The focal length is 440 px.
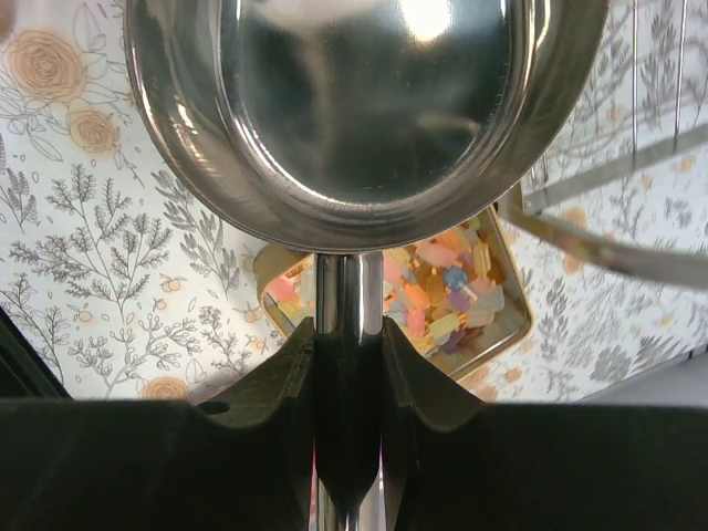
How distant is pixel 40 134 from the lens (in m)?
0.273

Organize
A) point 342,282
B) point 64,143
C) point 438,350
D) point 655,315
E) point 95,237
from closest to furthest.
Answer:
point 342,282
point 64,143
point 95,237
point 438,350
point 655,315

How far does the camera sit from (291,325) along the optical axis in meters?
0.370

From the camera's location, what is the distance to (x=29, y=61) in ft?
0.844

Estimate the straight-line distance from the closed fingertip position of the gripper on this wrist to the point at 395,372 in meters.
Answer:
0.057

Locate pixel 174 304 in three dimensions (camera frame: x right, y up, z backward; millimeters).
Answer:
(-143, -27, -343)

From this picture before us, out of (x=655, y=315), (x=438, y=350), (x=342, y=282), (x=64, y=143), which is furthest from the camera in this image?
(x=655, y=315)

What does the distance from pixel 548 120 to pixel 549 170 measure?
0.282 metres

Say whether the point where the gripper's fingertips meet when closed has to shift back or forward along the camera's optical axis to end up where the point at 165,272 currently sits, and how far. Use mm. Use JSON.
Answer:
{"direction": "forward", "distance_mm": 182}

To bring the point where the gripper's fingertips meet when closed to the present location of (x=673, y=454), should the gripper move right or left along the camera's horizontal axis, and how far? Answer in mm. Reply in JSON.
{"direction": "right", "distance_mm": 25}

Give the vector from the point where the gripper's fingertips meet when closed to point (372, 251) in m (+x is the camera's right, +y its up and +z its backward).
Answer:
(0.006, 0.024, 0.043)

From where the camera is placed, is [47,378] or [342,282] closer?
[342,282]

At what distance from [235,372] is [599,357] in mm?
419

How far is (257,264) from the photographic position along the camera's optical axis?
13.51 inches

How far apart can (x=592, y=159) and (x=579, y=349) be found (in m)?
0.231

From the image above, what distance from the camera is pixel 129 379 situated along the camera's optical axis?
360 mm

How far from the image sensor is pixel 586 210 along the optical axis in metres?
0.418

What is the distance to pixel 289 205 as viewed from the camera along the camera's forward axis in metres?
0.111

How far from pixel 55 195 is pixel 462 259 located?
0.313 m

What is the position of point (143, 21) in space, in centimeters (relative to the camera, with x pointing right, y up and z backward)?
(-5.2, 6.1, -10.6)

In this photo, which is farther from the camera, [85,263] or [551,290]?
[551,290]

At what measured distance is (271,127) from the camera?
4.43 inches

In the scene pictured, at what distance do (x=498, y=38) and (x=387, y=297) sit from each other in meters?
0.283

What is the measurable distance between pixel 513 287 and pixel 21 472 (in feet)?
1.306

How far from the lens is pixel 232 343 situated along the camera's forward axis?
14.64 inches

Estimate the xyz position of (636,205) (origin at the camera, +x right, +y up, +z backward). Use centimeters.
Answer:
(28.4, 6.6, -43.3)

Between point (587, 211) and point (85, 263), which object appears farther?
point (587, 211)
